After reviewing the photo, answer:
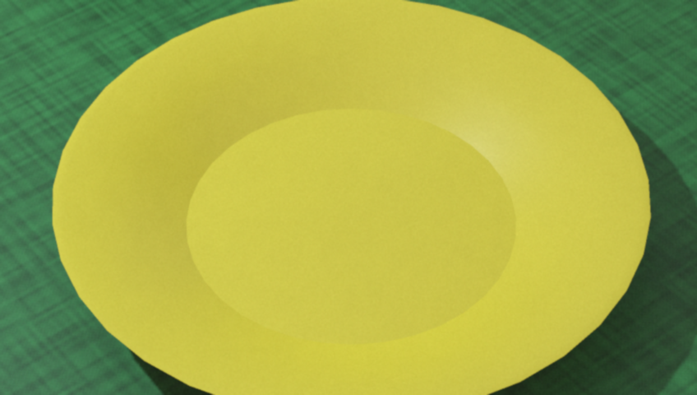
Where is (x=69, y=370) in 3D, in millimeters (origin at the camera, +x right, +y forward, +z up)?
(-76, 497, -47)

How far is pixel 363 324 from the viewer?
0.503 m

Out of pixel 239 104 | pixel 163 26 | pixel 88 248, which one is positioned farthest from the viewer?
pixel 163 26

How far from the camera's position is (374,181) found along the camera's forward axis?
1.783 ft

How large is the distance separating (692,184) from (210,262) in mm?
147

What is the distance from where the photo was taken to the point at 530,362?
47.5 cm

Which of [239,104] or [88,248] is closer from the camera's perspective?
[88,248]

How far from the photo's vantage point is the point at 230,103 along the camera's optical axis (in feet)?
1.841

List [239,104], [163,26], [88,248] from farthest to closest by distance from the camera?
[163,26] → [239,104] → [88,248]

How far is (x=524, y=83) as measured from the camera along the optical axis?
1.834 ft

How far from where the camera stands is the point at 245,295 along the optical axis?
51.1cm

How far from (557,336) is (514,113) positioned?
95 mm

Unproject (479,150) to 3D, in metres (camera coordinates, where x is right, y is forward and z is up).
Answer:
(0.040, 0.553, 0.014)

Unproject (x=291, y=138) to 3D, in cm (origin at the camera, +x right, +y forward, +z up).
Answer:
(-1.7, 55.7, 1.8)

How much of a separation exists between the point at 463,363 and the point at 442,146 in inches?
3.70

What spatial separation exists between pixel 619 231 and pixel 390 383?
8.3 cm

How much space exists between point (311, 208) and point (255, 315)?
4.4cm

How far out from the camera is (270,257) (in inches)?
20.54

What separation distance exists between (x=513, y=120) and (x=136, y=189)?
11.6cm

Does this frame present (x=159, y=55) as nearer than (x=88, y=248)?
No

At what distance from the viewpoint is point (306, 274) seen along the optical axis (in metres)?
0.517

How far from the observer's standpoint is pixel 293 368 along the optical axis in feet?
1.583
